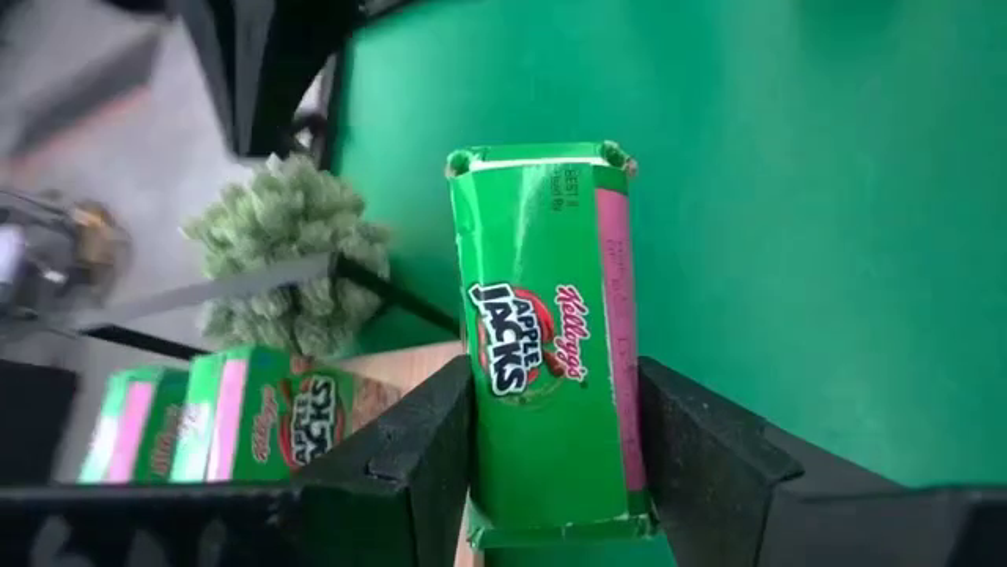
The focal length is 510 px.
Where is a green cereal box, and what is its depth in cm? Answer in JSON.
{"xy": [540, 196], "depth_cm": 9.2}
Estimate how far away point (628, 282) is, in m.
0.095
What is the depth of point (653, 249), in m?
0.349
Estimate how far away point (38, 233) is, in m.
2.629
